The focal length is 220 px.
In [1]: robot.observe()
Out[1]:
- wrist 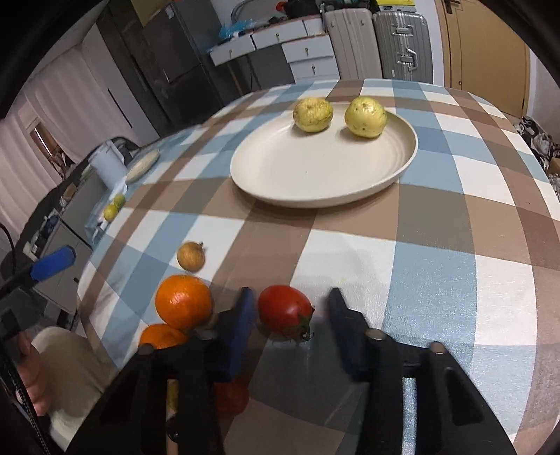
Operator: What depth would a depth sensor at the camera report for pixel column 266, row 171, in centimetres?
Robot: 22.8
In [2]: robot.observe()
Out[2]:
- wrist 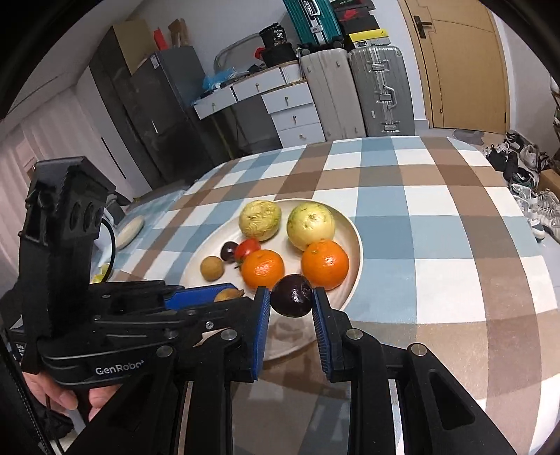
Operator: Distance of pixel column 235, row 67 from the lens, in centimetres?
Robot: 147.9
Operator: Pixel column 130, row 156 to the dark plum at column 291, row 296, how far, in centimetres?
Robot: 312.1
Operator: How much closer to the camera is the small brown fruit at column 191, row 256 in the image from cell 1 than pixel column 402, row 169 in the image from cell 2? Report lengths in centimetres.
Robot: 12.6
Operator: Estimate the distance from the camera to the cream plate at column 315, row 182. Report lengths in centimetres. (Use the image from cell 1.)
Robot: 19.7
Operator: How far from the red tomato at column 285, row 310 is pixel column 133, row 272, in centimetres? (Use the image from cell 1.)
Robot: 20.6
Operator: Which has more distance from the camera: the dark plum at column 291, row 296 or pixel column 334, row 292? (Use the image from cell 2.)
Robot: pixel column 334, row 292
